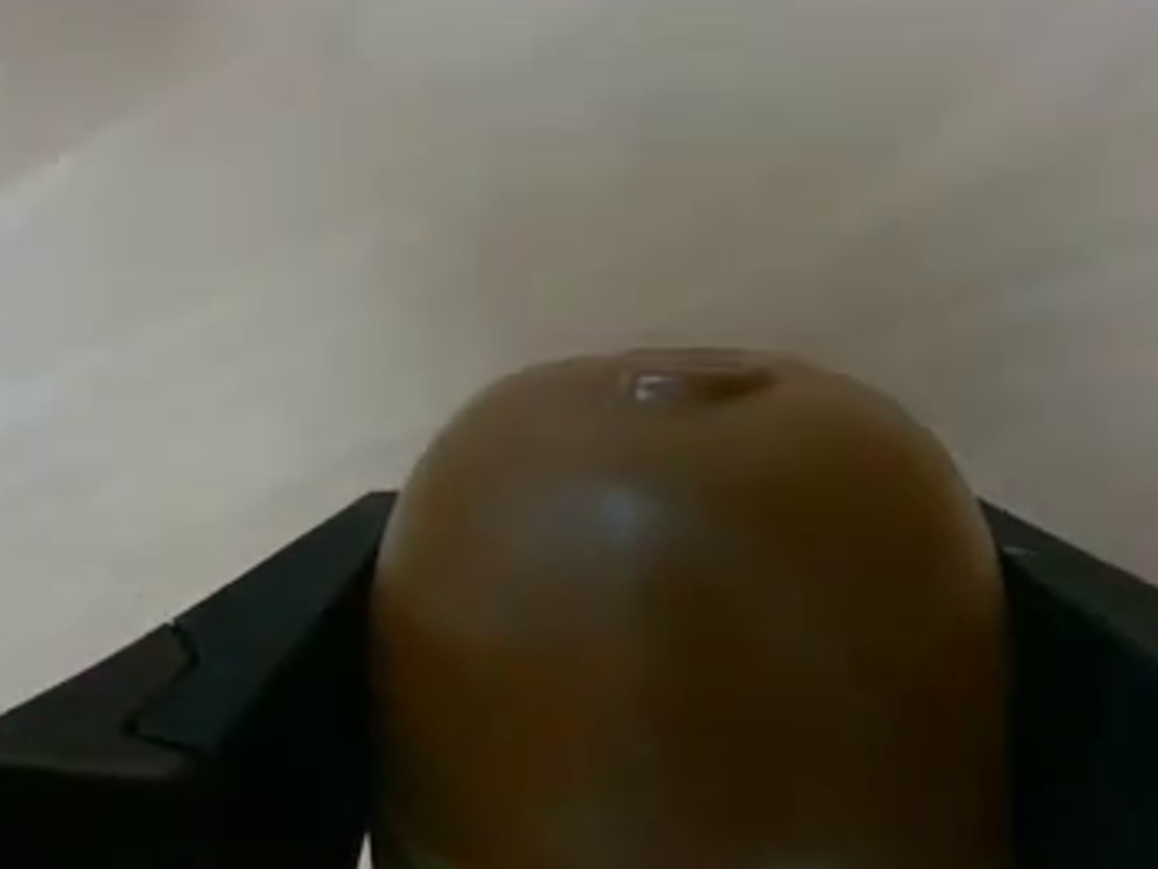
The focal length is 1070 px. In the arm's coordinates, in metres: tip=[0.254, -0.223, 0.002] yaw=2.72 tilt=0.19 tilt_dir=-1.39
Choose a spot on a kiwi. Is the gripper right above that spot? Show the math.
Kiwi: pixel (680, 627)
Spot straight below the gripper: (639, 531)
Gap right in the picture ≈ 0.004 m
Gap up in the picture ≈ 0.009 m (measured in the arm's xy plane; from this camera angle, the point appears below the landing spot)
Picture right, in the arm's axes = (cos(yaw), sin(yaw)) = (cos(2.72), sin(2.72)) = (-0.912, 0.409)
Picture up, in the arm's axes = (-sin(yaw), cos(yaw)) = (-0.409, -0.912)
Move = gap right × picture right + gap up × picture up = 0.004 × (-0.912, 0.409) + 0.009 × (-0.409, -0.912) = (-0.007, -0.007) m
Target = tip + move = (0.254, -0.223) + (-0.007, -0.007) = (0.247, -0.230) m
Distance to move = √((-0.007)² + (-0.007)²) = 0.010 m
Lined up (within 0.02 m)? 0.010 < 0.02, so yes
